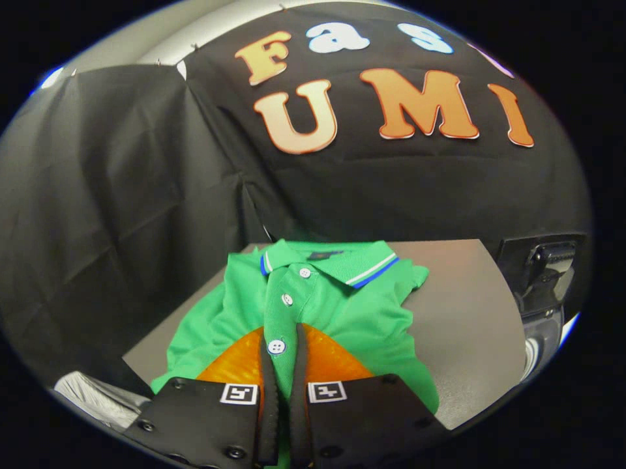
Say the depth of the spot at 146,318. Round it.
Approximately 0.46 metres.

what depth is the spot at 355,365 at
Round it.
The camera is 0.09 metres from the spot at 355,365.

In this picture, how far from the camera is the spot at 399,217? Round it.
Looks like 0.79 metres.

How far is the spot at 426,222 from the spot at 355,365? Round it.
It's about 0.81 metres.

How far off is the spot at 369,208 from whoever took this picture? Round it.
0.82 metres.

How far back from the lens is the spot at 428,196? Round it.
Around 0.70 metres.

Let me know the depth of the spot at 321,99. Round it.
I'd say 0.61 metres.

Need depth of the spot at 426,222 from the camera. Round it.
Roughly 0.76 metres.

